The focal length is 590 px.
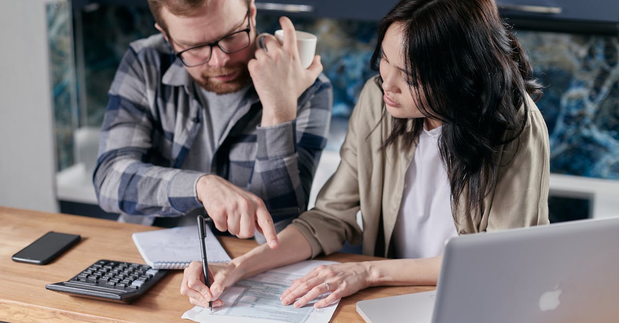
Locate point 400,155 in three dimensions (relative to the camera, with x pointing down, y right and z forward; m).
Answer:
(-0.01, 0.21, 1.38)

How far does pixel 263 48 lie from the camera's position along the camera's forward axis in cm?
156

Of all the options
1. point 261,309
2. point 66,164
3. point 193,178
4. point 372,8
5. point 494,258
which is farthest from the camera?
point 66,164

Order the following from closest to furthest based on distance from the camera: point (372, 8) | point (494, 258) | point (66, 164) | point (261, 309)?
point (494, 258) → point (261, 309) → point (372, 8) → point (66, 164)

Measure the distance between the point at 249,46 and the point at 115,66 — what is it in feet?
5.38

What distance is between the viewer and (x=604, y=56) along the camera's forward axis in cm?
241

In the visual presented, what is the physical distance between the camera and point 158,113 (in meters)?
1.64

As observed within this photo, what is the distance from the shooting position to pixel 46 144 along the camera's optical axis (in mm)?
2652

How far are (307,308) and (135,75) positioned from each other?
34.6 inches

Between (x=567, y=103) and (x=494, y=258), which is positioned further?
(x=567, y=103)

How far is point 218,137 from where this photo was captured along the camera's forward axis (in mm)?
1613

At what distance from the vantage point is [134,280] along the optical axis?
113cm

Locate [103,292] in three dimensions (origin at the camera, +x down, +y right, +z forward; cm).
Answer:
(24, -37, 107)

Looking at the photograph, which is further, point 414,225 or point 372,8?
point 372,8

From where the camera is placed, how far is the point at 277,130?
4.80ft

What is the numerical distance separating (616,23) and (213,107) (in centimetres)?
151

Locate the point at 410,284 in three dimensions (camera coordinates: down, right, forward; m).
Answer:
(0.25, 0.21, 1.20)

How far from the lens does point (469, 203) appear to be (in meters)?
1.27

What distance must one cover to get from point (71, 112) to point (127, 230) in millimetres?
1536

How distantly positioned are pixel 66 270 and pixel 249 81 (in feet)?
2.24

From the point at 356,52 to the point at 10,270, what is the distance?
1.86 meters

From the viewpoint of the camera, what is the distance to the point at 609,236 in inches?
34.0

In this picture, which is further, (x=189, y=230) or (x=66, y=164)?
(x=66, y=164)
